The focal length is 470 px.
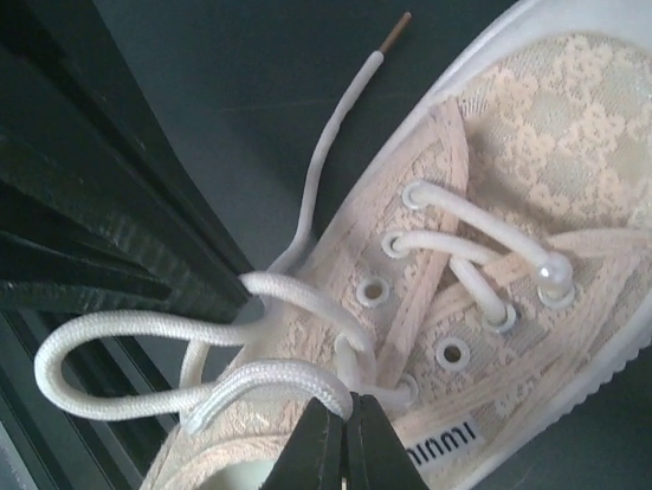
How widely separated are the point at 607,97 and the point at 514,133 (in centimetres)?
2.5

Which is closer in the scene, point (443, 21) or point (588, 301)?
point (588, 301)

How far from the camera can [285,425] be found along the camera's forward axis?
0.12 metres

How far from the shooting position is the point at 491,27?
13.6 cm

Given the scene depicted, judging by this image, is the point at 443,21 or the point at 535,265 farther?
the point at 443,21

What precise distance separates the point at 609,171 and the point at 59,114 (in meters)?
0.13

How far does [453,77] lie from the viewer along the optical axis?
5.33 inches

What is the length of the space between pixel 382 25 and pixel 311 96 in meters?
0.04

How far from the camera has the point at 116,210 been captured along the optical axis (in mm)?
88

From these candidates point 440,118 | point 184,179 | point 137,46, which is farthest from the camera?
point 137,46

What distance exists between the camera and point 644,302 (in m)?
0.11

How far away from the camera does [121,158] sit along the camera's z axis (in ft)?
0.30

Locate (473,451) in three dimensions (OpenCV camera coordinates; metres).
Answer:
(0.038, 0.053, 0.117)

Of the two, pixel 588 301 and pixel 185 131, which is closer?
pixel 588 301

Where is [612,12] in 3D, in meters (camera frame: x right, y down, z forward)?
(0.072, -0.058, 0.116)

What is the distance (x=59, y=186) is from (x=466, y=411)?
4.08 inches

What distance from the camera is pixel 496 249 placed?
12.5cm

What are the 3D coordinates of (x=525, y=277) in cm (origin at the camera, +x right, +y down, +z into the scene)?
(5.1, 0.8, 11.8)

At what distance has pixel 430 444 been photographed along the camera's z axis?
115 mm

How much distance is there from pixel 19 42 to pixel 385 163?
92mm

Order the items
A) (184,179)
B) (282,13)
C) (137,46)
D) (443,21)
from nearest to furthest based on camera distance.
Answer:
(184,179) < (443,21) < (282,13) < (137,46)

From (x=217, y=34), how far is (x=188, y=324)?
17.7 centimetres

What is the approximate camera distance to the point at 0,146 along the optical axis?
0.08m
